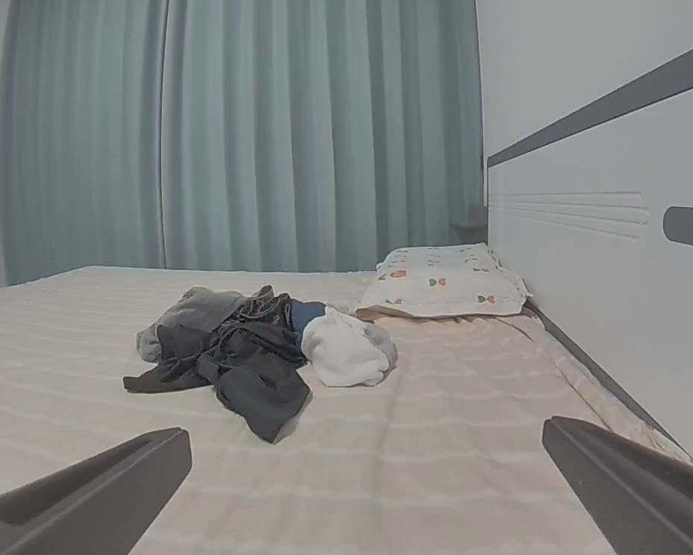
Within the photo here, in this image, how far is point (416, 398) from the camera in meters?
0.581

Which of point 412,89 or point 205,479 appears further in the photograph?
point 412,89

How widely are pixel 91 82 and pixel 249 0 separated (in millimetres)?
1137

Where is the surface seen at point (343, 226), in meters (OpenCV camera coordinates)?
(-0.015, -0.249, 1.889)

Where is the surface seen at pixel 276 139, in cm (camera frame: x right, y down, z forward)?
(-35.5, -68.0, 184.5)

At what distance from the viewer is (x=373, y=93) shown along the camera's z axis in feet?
5.730

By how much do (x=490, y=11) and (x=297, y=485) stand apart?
1628 millimetres

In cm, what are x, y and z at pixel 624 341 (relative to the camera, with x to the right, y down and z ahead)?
(39.2, 9.9, 47.6)

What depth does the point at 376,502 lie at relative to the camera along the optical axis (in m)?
0.369

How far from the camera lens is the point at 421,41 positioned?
5.446 feet

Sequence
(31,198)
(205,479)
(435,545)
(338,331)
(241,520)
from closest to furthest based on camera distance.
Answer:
(435,545)
(241,520)
(205,479)
(338,331)
(31,198)

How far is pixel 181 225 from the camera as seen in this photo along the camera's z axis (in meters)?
2.014

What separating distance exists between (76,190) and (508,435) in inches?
103.06

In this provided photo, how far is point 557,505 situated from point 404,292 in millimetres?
669

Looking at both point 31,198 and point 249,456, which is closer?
point 249,456

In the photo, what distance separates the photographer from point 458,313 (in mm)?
913

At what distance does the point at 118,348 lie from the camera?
782 millimetres

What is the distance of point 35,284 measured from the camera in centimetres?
140.4

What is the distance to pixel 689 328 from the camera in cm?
33.0

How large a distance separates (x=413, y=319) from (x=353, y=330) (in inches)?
12.09

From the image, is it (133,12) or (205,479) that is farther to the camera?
(133,12)

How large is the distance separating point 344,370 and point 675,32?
2.145 ft

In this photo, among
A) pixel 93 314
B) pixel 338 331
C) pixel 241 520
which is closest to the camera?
pixel 241 520
